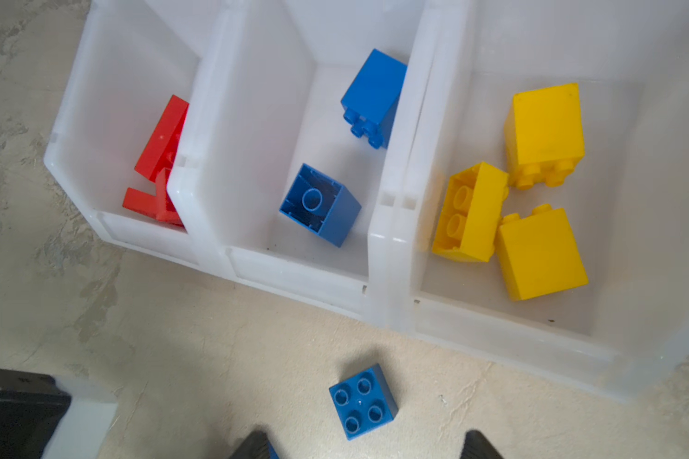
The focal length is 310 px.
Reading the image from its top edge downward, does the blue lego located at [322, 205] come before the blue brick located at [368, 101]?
No
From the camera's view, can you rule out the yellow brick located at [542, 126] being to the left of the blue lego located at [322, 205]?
Yes
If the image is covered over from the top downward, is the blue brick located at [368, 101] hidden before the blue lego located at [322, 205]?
Yes
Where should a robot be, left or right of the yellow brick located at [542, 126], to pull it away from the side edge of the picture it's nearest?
Left
